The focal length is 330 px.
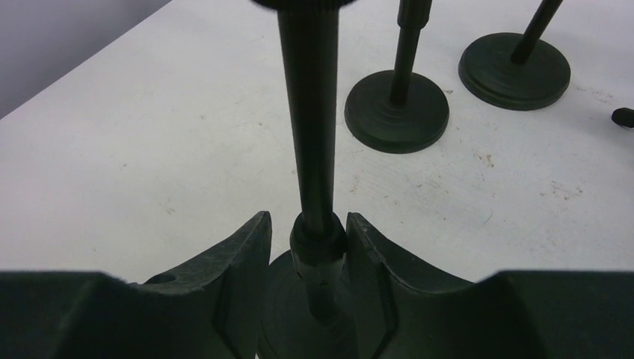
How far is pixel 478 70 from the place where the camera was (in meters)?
0.360

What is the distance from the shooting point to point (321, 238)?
12.7cm

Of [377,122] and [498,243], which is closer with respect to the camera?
[498,243]

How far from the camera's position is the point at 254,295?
105 millimetres

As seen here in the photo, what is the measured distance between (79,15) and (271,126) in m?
0.358

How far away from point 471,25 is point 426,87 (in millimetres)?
151

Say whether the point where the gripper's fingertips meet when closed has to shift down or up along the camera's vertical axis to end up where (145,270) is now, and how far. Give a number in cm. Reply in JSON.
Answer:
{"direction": "down", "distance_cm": 6.3}

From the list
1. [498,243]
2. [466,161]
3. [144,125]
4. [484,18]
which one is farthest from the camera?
[484,18]

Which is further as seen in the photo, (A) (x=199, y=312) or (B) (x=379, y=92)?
(B) (x=379, y=92)

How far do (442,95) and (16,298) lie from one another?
14.67 inches

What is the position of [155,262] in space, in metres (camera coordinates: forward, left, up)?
(0.290, 0.144, -0.075)

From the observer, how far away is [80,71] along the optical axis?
1.463 ft

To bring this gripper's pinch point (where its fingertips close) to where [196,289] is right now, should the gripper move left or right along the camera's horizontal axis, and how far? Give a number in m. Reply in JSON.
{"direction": "left", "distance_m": 0.018}

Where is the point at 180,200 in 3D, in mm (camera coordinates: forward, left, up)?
(323, 134, -21)

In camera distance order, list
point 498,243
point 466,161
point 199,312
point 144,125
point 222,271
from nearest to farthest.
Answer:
point 199,312 < point 222,271 < point 498,243 < point 466,161 < point 144,125

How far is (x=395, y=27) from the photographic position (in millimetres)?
437

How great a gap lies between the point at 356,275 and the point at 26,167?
0.425m

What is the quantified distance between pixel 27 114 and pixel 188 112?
21.7 cm

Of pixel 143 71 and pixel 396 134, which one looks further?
pixel 143 71

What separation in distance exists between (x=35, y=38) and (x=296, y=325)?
51.1cm

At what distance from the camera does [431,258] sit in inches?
10.70

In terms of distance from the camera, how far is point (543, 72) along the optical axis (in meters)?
0.349

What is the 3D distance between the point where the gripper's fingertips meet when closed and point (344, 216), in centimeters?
15.3

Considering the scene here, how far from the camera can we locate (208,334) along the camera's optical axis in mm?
61

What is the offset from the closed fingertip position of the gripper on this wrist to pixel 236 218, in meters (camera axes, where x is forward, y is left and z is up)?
(0.158, 0.071, -0.019)

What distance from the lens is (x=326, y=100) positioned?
7.3 cm

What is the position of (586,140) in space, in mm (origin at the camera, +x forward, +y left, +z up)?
(319, -270, 38)
